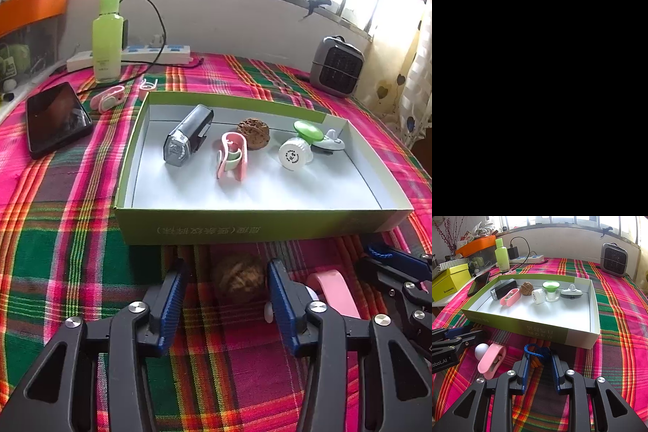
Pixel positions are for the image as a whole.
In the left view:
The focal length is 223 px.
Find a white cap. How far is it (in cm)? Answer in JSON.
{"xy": [294, 153], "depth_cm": 18.8}
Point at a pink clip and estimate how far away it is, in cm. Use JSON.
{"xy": [232, 157], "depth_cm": 18.1}
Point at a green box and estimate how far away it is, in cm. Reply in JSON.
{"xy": [263, 224], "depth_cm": 12.8}
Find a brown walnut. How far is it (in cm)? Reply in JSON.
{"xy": [240, 280], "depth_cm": 11.3}
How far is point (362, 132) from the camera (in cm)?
32.4
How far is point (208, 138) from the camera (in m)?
0.208
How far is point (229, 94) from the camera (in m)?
0.291
